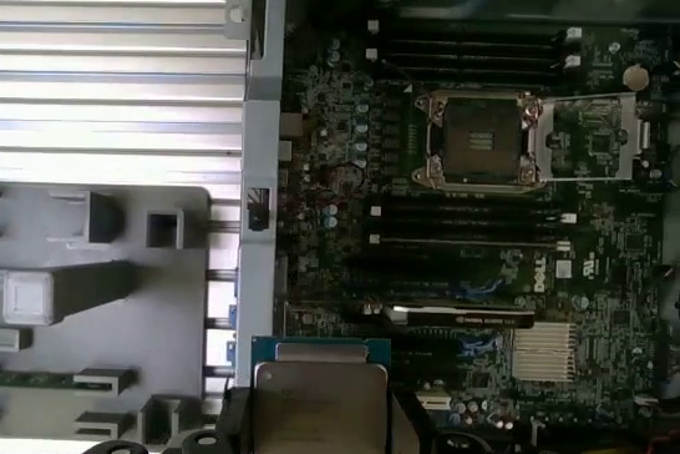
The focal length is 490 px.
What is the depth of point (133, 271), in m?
0.396
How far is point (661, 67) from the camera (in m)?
0.371
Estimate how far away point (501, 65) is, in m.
0.370
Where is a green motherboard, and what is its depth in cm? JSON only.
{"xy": [582, 262], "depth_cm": 37.6}
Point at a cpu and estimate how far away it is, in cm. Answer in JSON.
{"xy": [319, 430], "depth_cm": 15.8}
